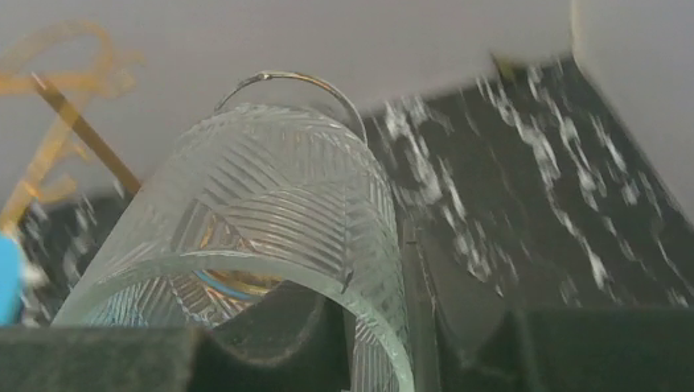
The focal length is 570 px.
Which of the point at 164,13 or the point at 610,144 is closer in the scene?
the point at 164,13

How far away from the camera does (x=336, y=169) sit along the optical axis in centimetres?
12.9

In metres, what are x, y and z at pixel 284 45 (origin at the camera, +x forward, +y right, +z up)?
(0.648, -0.070, 0.171)

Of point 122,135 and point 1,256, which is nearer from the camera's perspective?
point 1,256

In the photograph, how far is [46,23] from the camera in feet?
1.878

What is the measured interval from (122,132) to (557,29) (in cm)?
55.3

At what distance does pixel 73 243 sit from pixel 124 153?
12.3cm

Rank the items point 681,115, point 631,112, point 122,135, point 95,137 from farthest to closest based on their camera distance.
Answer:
1. point 122,135
2. point 631,112
3. point 681,115
4. point 95,137

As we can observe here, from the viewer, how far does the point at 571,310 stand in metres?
0.035

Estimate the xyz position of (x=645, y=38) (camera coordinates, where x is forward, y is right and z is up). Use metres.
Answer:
(0.542, 0.299, 0.157)

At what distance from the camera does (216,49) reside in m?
0.634

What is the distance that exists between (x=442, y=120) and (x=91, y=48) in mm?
405

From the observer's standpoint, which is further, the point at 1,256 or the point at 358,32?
the point at 358,32

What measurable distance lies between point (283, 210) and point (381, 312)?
0.027 meters

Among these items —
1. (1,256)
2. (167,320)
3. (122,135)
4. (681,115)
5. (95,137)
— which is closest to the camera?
(167,320)

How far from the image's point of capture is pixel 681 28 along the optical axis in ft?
1.556

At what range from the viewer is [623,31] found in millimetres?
582

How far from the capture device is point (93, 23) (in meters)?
0.582

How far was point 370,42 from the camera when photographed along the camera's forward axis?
2.185 feet

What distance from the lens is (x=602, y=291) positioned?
1.806ft

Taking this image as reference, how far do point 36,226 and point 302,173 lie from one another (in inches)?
28.84

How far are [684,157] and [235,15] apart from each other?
48.2cm

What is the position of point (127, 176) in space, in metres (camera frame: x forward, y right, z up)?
(0.437, -0.162, 0.015)
